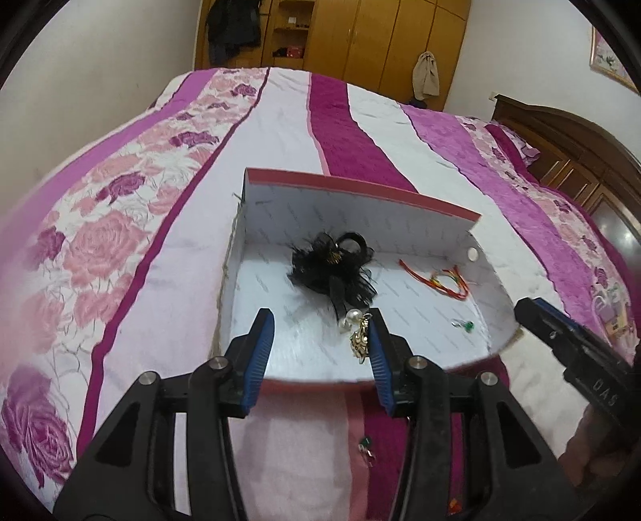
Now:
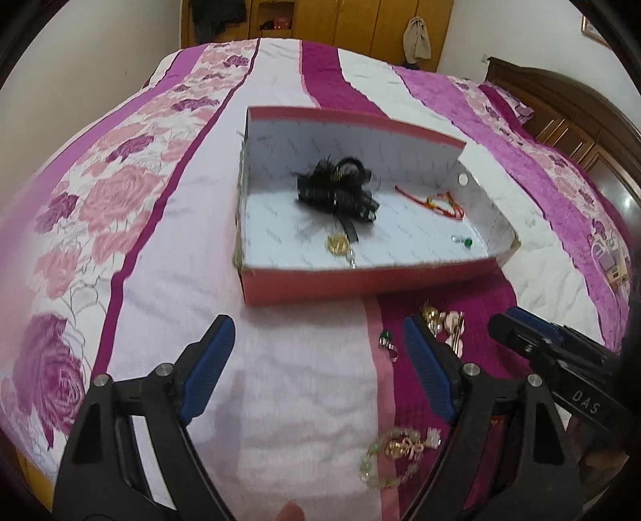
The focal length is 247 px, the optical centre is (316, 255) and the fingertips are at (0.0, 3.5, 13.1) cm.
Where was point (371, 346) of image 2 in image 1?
[350, 451]
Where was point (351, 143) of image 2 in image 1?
[356, 213]
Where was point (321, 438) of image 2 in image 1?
out of view
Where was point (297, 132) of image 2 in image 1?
[298, 198]
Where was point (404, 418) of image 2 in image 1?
[376, 511]
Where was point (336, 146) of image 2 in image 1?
[339, 216]
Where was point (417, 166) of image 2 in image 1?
[426, 236]
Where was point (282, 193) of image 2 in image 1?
[276, 263]
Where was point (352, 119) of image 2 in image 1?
[360, 189]
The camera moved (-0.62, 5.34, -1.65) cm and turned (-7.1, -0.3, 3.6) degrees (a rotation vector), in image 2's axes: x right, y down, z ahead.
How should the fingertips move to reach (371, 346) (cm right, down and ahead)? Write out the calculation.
Match in image 1: (350, 451)
Lens distortion: too large to triangulate
Estimated depth ~ 16.1 cm
Right of the camera ~ 3.9 cm
Down from the camera ~ 6.3 cm
Offset = (right, down, depth) - fingertips = (3.9, 6.3, 16.1) - (0.0, 3.5, 13.1) = (3.9, 2.8, 3.0) cm
Between the fingers? no
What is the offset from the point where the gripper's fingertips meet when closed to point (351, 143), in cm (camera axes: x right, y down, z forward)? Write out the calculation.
Match in image 1: (356, 213)
Lens distortion: too large to triangulate
Estimated depth ~ 25.1 cm
Right of the camera ~ 3.9 cm
Down from the camera ~ -12.4 cm
Offset = (right, down, depth) - fingertips = (3.9, -12.4, 25.1) - (0.0, 3.5, 13.1) = (3.9, -15.9, 12.0) cm
Between the fingers? no
